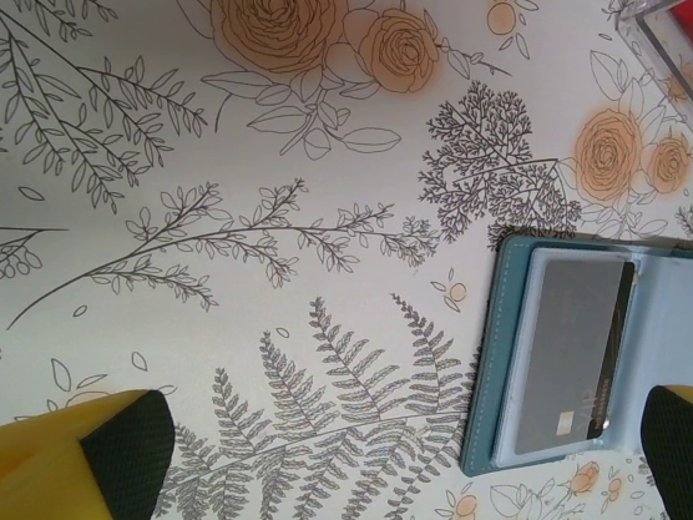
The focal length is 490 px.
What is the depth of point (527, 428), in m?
0.206
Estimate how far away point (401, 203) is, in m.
0.171
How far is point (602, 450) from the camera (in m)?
0.246
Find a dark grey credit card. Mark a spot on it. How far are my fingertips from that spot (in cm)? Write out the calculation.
Where the fingertips would meet: at (406, 410), depth ≈ 9.4 cm
Dark grey credit card: at (585, 294), depth ≈ 20.6 cm
Ahead = object depth - fingertip depth = 20.6 - 9.4 = 11.2 cm
Right of the fingertips ≈ 7.8 cm
Down from the fingertips ≈ -0.8 cm
Distance = √(ahead² + right² + down²) = √(11.2² + 7.8² + (-0.8)²) = 13.7 cm
